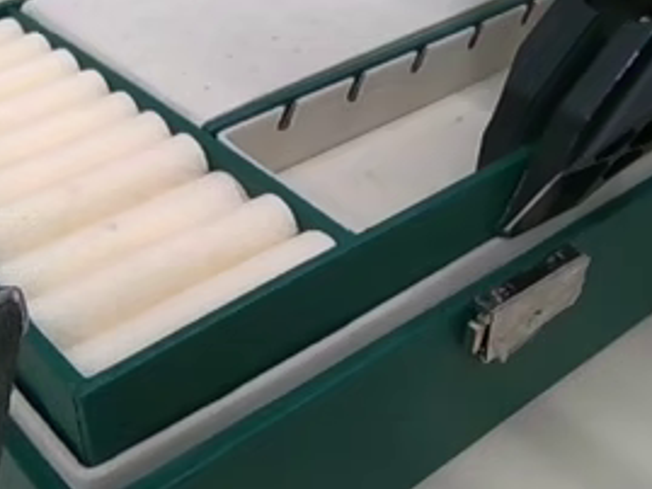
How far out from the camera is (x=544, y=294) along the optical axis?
0.222 m

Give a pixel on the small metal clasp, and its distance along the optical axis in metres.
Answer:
[527,308], 0.220 metres

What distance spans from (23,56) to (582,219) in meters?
0.158

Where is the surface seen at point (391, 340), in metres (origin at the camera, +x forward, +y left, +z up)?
(0.200, -0.013, -0.019)

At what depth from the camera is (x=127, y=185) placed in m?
0.220

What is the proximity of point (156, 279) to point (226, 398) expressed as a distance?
0.031 m

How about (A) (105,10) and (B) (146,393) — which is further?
(A) (105,10)

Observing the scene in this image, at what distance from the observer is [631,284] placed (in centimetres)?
27.3

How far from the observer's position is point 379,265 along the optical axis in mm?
197

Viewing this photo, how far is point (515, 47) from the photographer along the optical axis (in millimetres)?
291

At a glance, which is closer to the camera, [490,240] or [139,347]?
[139,347]

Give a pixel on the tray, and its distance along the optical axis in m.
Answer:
[229, 160], 0.225 m

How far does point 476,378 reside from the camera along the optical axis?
0.765ft

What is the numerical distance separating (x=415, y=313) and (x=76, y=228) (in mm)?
76

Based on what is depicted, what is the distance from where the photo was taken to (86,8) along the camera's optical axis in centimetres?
28.5

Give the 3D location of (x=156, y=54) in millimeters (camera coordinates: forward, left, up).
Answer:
(264, 47, 53)

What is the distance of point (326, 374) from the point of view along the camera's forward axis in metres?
0.191

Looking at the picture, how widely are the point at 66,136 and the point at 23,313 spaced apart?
5.75 inches

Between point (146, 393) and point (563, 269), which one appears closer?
point (146, 393)
